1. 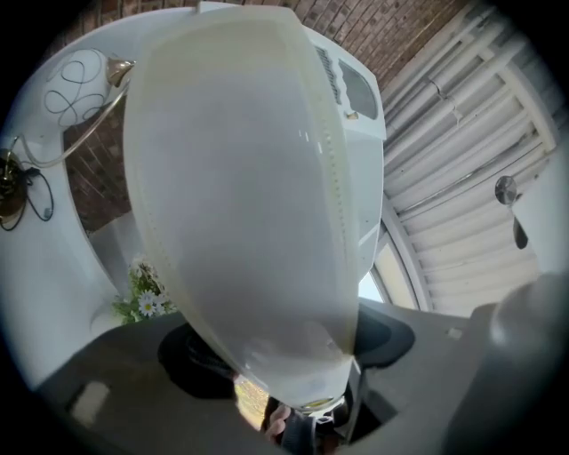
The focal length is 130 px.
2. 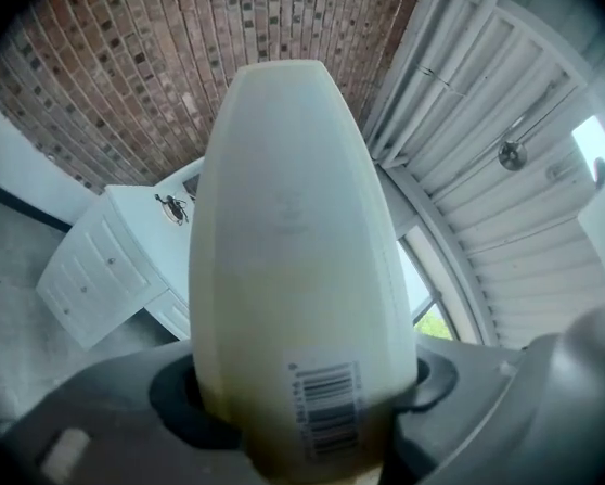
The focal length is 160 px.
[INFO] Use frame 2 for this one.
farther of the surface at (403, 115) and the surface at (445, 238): the surface at (445, 238)
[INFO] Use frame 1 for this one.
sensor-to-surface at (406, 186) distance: 42.3 in
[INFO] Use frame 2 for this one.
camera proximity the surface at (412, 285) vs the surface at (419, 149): the surface at (419, 149)
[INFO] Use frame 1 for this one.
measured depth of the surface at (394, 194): 48.0 in
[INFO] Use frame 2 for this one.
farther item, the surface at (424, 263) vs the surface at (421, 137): the surface at (424, 263)
